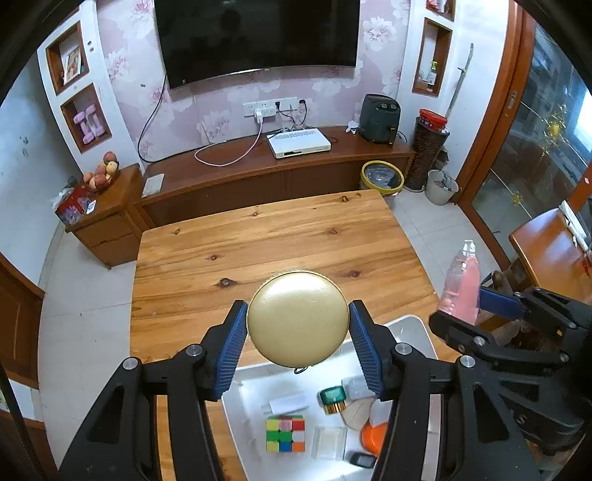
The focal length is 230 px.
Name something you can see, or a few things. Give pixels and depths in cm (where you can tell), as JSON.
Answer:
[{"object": "clear little box", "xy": [329, 442]}, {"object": "white box", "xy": [299, 144], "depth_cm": 116.5}, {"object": "color cube", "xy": [285, 433], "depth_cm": 23.6}, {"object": "dark round machine", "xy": [379, 118], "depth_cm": 112.9}, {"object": "round gold tin", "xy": [298, 318], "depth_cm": 10.9}]

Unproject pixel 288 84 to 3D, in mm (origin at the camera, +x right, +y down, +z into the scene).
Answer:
(-51, -959, 1086)

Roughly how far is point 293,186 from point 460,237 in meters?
1.203

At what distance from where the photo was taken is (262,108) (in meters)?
1.170

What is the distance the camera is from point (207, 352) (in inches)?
3.12

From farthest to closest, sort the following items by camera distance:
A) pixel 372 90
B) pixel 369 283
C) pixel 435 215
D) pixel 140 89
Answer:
pixel 435 215
pixel 372 90
pixel 140 89
pixel 369 283

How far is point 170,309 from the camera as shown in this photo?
393 millimetres

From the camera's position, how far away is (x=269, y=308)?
10.9cm

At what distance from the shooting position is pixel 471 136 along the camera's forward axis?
1.102 meters

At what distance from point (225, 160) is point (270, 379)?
45.33 inches

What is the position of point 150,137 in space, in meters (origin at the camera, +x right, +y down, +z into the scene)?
(-0.909, -0.683, 1.069)

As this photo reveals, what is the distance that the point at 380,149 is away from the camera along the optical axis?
124.1 centimetres

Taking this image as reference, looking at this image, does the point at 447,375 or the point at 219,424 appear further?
the point at 219,424

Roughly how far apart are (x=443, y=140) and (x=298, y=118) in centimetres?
97.7

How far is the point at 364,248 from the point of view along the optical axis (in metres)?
0.479

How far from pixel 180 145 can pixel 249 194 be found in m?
0.596

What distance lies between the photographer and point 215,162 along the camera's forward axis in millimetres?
1155

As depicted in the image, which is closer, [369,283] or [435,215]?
[369,283]
